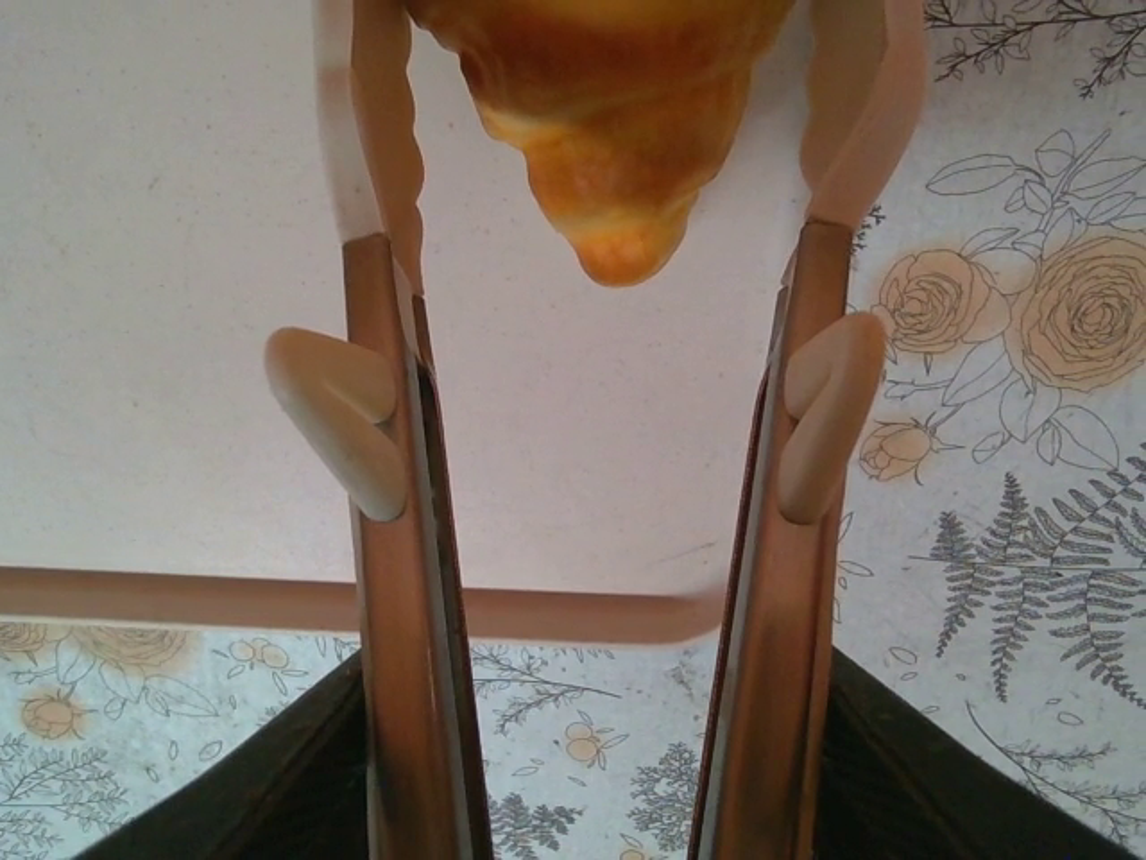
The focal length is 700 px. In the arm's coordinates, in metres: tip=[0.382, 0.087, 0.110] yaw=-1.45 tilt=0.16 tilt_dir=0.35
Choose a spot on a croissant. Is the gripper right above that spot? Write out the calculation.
Croissant: at (600, 108)
Spot straight below the gripper: (599, 443)
Offset right in the picture ≈ 0.002 m
Offset up in the picture ≈ 0.077 m
Picture right, in the arm's axes = (cos(yaw), sin(yaw)) = (cos(-1.45), sin(-1.45)) = (0.121, -0.993)
Picture up, in the arm's axes = (-sin(yaw), cos(yaw)) = (0.993, 0.121)
Move = offset right × picture right + offset up × picture up = 0.002 × (0.121, -0.993) + 0.077 × (0.993, 0.121) = (0.077, 0.007) m
Target = tip + move = (0.382, 0.087) + (0.077, 0.007) = (0.459, 0.094) m
Distance to move = √(0.077² + 0.007²) = 0.077 m
Lined up (within 0.02 m)? 0.077 ≥ 0.02, so no
